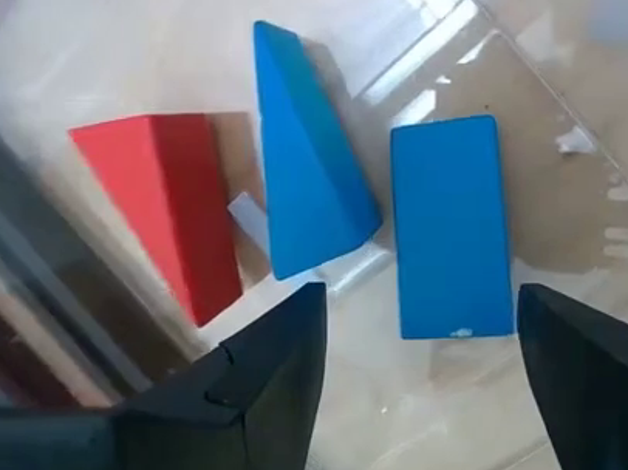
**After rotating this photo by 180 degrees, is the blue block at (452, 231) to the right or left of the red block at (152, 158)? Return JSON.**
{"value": "left"}

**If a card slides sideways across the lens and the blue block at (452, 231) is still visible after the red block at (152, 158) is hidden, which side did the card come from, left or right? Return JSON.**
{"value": "left"}

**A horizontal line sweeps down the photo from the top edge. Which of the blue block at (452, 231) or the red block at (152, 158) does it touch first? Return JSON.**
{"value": "the red block"}

